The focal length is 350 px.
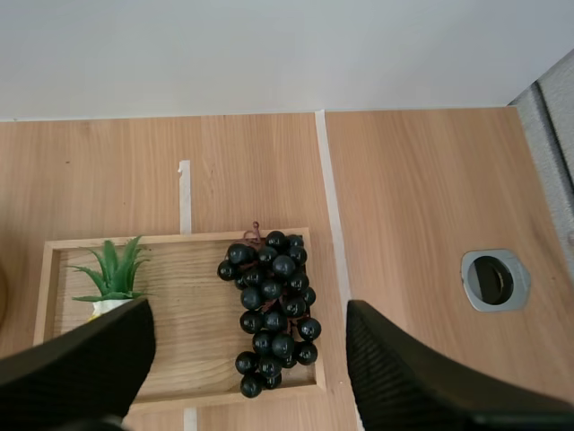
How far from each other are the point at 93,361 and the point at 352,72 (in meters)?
0.366

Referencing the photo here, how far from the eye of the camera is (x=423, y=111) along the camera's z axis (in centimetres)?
45.6

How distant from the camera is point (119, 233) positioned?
1.224 feet

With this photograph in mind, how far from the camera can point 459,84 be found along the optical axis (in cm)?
41.2

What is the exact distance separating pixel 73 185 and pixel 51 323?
0.487 ft

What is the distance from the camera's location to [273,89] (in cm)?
38.9

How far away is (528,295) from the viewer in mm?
398

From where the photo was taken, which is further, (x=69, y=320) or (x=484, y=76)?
(x=484, y=76)

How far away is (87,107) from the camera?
15.22 inches

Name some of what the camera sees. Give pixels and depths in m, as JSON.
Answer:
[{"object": "round grey grommet", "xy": [495, 278], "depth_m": 0.399}, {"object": "toy pineapple", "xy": [112, 282], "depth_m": 0.301}]

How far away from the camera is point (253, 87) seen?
0.382 meters

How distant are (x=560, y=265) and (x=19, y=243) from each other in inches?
24.05

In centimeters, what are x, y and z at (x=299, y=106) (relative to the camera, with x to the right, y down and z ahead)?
(1.2, -13.8, 42.5)

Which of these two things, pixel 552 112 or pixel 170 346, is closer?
pixel 170 346

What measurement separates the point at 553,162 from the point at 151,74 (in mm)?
473

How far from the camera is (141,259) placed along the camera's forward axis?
1.177ft

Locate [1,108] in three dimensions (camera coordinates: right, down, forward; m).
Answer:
(-0.313, -0.120, 0.374)

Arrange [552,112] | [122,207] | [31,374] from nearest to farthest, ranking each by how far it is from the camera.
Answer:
[31,374], [122,207], [552,112]
